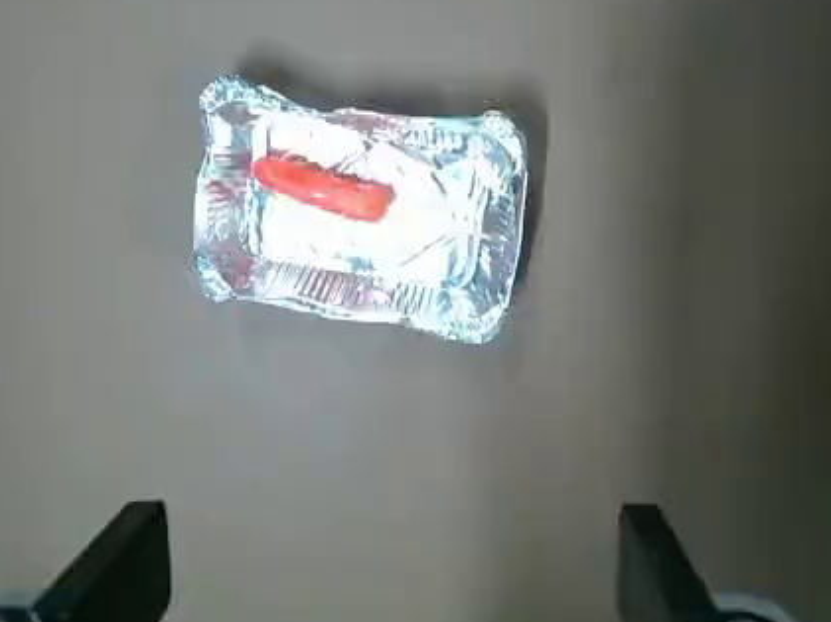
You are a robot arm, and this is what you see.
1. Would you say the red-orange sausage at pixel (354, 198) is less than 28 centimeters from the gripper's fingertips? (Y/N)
N.
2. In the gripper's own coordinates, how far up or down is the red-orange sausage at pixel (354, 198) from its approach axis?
Up 5.0 centimeters.
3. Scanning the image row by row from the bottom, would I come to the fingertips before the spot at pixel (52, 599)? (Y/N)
N.
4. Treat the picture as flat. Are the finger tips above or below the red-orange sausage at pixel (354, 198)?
Below.
